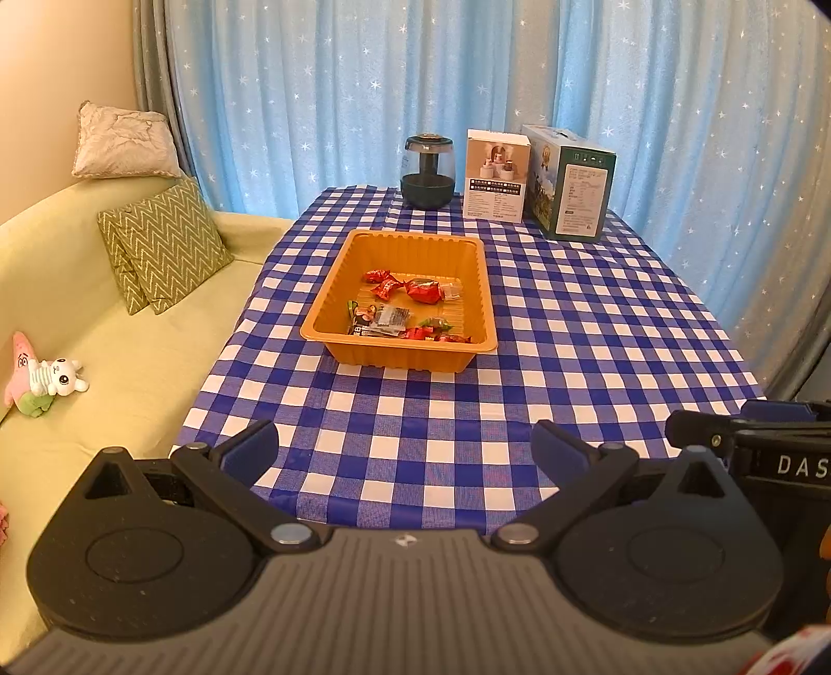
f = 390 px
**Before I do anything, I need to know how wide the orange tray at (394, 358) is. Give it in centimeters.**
21.4 cm

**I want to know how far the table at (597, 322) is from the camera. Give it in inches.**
21.2 in

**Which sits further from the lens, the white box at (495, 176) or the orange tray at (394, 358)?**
the white box

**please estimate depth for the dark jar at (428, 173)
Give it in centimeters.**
82.7 cm

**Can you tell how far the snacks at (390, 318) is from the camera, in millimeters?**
484 mm

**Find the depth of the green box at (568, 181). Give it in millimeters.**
666 mm

